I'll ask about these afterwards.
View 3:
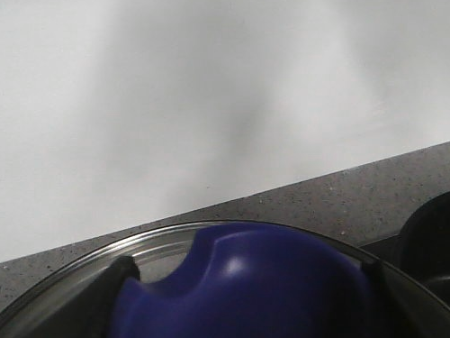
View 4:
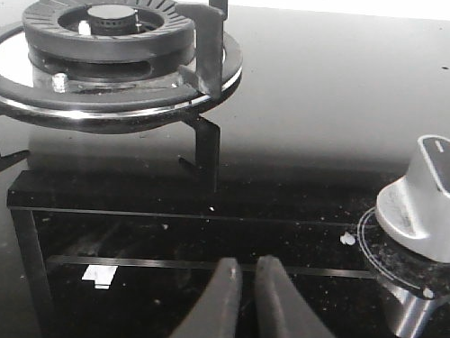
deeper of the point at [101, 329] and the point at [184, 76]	point at [184, 76]
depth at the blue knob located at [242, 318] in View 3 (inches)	4.3
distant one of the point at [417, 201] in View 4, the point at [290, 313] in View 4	point at [417, 201] in View 4
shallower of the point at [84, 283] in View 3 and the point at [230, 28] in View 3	point at [84, 283] in View 3
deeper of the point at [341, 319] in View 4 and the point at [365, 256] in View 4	point at [365, 256] in View 4
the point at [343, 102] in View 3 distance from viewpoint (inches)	17.0
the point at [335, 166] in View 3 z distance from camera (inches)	19.4
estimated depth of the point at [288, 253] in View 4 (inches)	6.9
